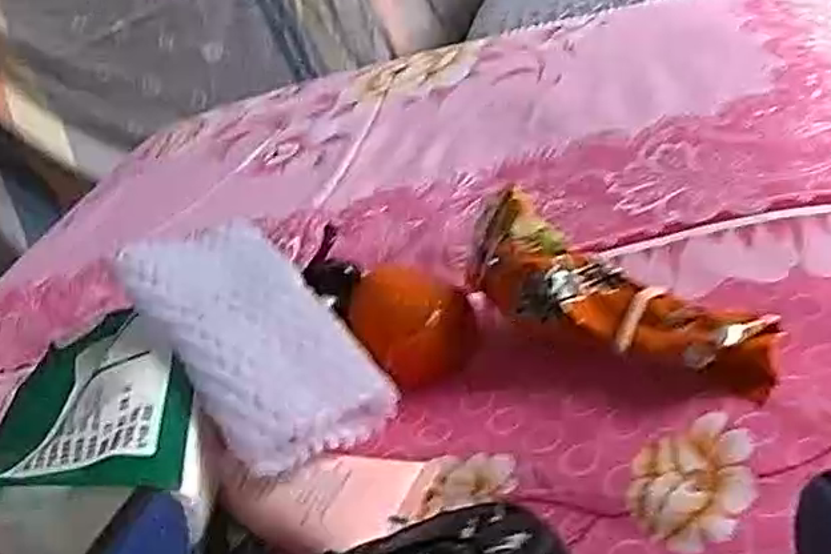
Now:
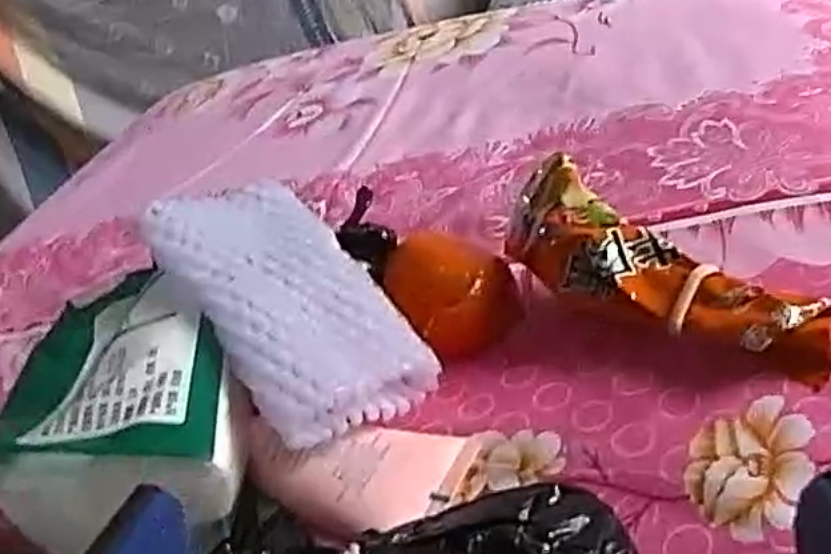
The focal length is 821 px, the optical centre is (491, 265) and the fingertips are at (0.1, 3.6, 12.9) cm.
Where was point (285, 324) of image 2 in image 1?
[249, 359]
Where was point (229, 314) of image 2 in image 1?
[198, 352]
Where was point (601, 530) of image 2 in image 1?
[538, 546]
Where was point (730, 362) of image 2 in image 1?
[675, 382]
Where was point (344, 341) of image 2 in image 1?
[305, 373]
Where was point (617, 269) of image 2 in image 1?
[564, 295]
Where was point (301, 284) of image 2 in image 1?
[265, 320]
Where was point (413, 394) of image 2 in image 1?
[373, 422]
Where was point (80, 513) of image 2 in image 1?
[61, 542]
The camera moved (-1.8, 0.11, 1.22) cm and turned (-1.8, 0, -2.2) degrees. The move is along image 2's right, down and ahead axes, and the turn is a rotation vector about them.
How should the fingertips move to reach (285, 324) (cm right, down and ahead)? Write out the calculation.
Same point in image 1: (249, 359)
Lens distortion: too large to triangulate
Estimated depth ≈ 28.6 cm
Right of the camera ≈ -7.4 cm
Down from the camera ≈ 2.1 cm
From the fingertips = (right, down, depth) - fingertips = (-7.4, 2.1, 28.6) - (0.1, 3.6, 12.9) = (-7.5, -1.5, 15.7) cm
Would closing now pinch that exact spot? no
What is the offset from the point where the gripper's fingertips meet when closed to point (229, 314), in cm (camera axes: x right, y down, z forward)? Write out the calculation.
Same point in image 1: (198, 352)
Lens distortion: too large to triangulate
Estimated depth ≈ 29.0 cm
Right of the camera ≈ -9.6 cm
Down from the camera ≈ 1.8 cm
From the fingertips = (right, down, depth) - fingertips = (-9.6, 1.8, 29.0) - (0.1, 3.6, 12.9) = (-9.7, -1.8, 16.1) cm
Would closing now pinch that exact spot? no
